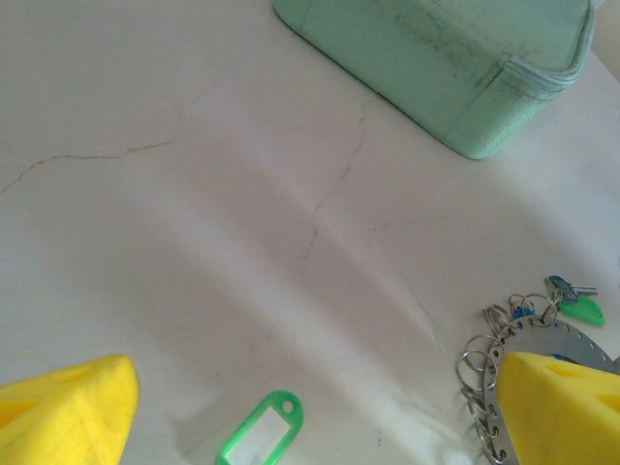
If the gripper traveled in a straight line from the camera to each object, which trip would be longer, the green-framed tag at <262, 442> or the green tag at <583, 309>?
Answer:
The green tag.
For a viewer looking at a mirror reflection of this photo, which item sits on the right-hand side, the green tag at <583, 309> or the green-framed tag at <262, 442>?
Answer:
The green-framed tag.
Which direction, right or left, would the green tag at <583, 309> travel in this view if relocated farther from the gripper on the same side?
Answer:
Right.
Sweeping across the picture rightward, which of the blue key at <567, 288> or the green-framed tag at <262, 442> gets touched first?
Answer:
The green-framed tag.
At a constant speed, which of the blue key at <567, 288> or the green-framed tag at <262, 442> would the camera reach sooner if heading straight for it?
Answer:
The green-framed tag.
